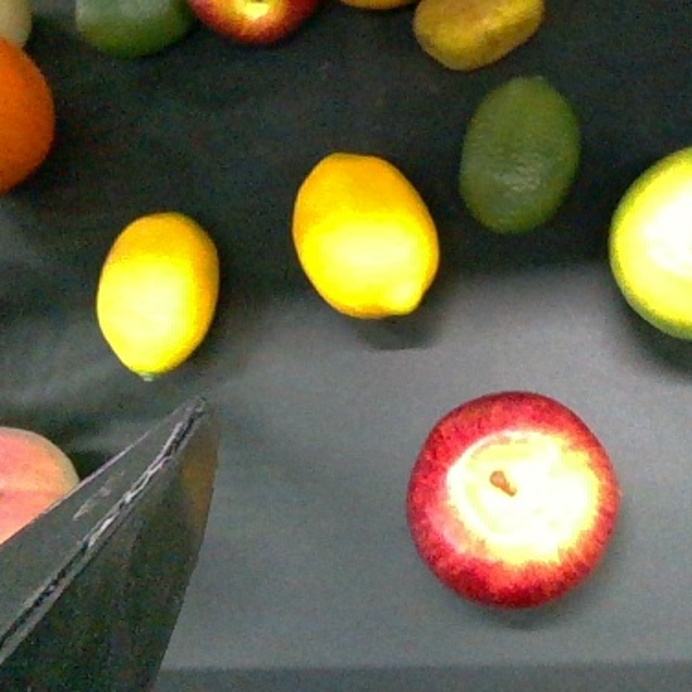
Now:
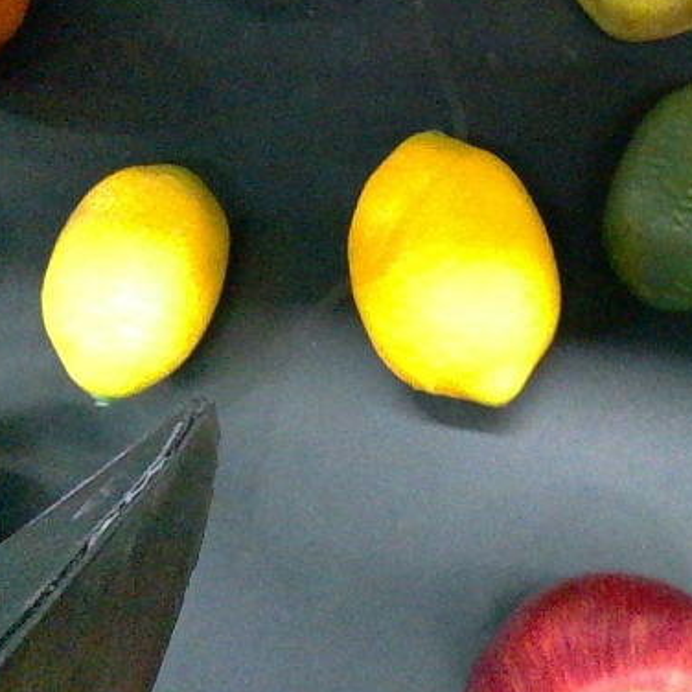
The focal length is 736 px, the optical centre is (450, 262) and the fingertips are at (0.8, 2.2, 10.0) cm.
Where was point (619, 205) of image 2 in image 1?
[463, 171]
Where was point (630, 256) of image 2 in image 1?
[475, 202]
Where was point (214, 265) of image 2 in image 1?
[210, 272]
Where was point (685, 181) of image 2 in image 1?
[495, 144]
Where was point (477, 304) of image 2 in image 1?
[375, 246]
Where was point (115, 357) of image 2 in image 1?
[153, 342]
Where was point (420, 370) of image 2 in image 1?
[347, 298]
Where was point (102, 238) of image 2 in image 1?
[129, 262]
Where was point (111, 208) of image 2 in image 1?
[132, 244]
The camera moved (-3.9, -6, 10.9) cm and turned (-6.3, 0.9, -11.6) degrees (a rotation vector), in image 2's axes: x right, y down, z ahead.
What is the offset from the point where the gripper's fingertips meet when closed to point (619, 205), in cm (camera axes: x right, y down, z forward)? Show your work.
In image 1: (463, 171)
Lens distortion: small
Without the rotation = (463, 171) rotated by (6.3, -0.9, 11.6) degrees = (478, 91)
Shift in x = 478 - 619 = -141 px
Pixels from centre = 478 - 450 = 28 px
Depth = (focal length · move right - pixels from centre · move ahead) / shift = (736 · (-3.9) - 28 · 10.9) / (-141) = (-2870.4 - 305.2) / (-141) = -3175.6 / (-141) = 22.5 cm
Right of the camera = (x - centre x) · depth / focal length = (619 - 450) · 22.5 / 736 = 5.2 cm
Down from the camera = (y - centre y) · depth / focal length = (205 - 262) · 22.5 / 736 = -1.7 cm
Offset = (right, down, depth) - fingertips = (5.2, -1.7, 22.5) - (0.8, 2.2, 10.0) = (4.4, -3.9, 12.5) cm
Between the fingers? no
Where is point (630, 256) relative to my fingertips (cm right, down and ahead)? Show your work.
In image 1: (475, 202)
Lens distortion: small
Without the rotation = (475, 202) rotated by (6.3, -0.9, 11.6) degrees = (484, 125)
Shift in x = 484 - 630 = -146 px
Pixels from centre = 484 - 450 = 34 px
Depth = (focal length · move right - pixels from centre · move ahead) / shift = (736 · (-3.9) - 34 · 10.9) / (-146) = (-2870.4 - 370.6) / (-146) = -3241 / (-146) = 22.2 cm
Right of the camera = (x - centre x) · depth / focal length = (630 - 450) · 22.2 / 736 = 5.4 cm
Down from the camera = (y - centre y) · depth / focal length = (256 - 262) · 22.2 / 736 = -0.2 cm
Offset = (right, down, depth) - fingertips = (5.4, -0.2, 22.2) - (0.8, 2.2, 10.0) = (4.6, -2.4, 12.2) cm
Between the fingers? no
